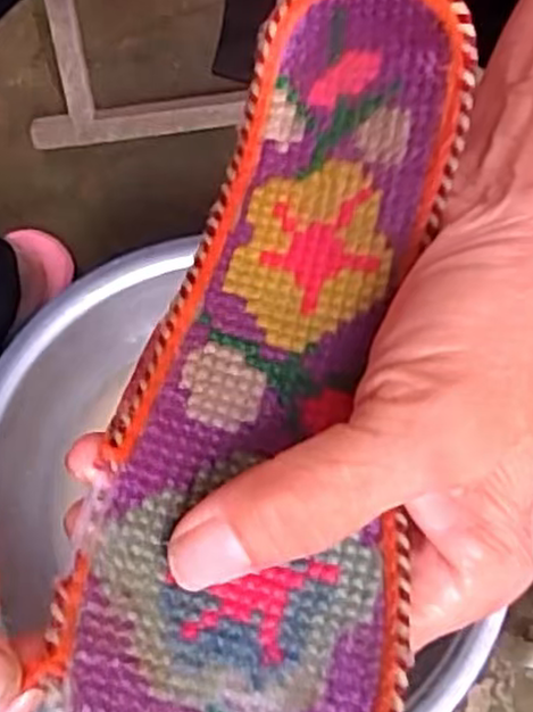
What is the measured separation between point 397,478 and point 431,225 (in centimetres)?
6.6

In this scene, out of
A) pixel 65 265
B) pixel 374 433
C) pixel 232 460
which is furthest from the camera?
pixel 65 265

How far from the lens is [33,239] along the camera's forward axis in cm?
69.1

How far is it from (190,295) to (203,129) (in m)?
0.558

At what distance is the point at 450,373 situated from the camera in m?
0.159

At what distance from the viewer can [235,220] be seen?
0.684ft

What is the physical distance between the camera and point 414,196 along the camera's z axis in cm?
19.8

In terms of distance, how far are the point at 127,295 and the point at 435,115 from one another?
1.358 feet

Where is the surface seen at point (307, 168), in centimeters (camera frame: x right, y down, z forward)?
(1.0, -4.8, 20.9)

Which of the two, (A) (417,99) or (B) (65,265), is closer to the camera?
(A) (417,99)

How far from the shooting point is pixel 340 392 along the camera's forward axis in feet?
0.638

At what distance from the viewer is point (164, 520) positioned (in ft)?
0.600

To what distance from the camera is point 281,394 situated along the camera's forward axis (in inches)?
7.72

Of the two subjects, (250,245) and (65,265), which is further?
(65,265)

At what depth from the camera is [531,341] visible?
0.167m

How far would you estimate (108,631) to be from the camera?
172 mm

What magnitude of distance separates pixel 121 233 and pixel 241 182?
1.708 ft

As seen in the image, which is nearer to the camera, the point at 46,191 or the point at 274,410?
the point at 274,410

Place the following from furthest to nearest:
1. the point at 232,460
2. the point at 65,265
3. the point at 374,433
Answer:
the point at 65,265, the point at 232,460, the point at 374,433

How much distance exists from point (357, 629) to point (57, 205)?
611mm

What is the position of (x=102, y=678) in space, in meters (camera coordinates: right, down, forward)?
(-0.035, 0.068, 0.169)

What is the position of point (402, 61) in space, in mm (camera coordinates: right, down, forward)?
(33, -71, 200)
